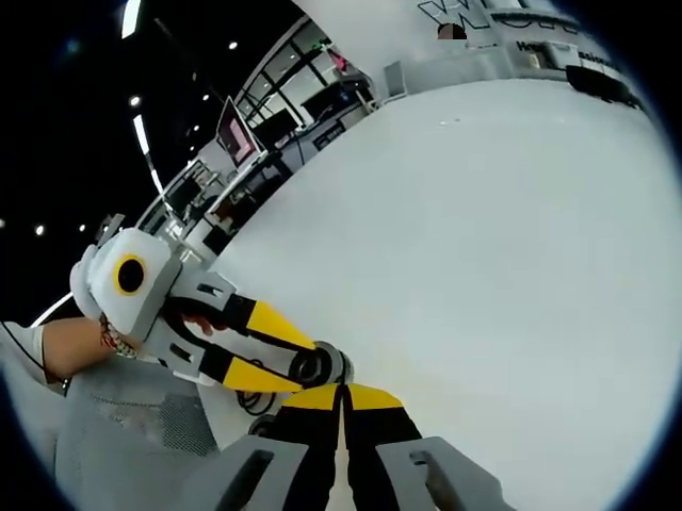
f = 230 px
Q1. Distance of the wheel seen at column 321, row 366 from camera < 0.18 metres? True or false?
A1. True.

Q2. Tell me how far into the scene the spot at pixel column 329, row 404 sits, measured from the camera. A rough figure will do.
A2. Approximately 0.08 metres.

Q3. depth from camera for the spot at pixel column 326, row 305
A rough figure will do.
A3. Approximately 0.19 metres.

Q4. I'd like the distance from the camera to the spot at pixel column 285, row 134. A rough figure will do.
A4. Approximately 2.11 metres.

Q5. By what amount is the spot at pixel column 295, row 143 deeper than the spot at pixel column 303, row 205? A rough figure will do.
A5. Approximately 1.32 metres.

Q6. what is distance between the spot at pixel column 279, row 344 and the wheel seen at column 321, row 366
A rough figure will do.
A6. Approximately 0.03 metres.

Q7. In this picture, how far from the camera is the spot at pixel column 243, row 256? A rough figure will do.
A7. Approximately 0.41 metres.

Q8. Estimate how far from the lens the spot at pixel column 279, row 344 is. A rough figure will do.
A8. Approximately 0.14 metres.

